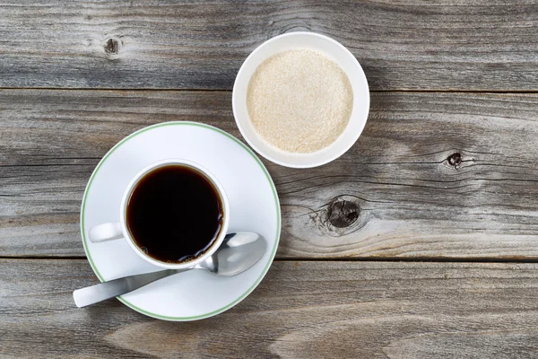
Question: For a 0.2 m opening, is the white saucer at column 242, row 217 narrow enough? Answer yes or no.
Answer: Yes

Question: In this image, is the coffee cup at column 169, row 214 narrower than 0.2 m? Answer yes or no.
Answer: Yes

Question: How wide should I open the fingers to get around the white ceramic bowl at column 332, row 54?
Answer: 0.106 m

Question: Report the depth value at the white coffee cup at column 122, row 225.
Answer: 0.578 m

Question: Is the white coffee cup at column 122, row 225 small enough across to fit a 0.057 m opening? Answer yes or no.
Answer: No

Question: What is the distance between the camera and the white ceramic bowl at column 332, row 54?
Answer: 0.651 m

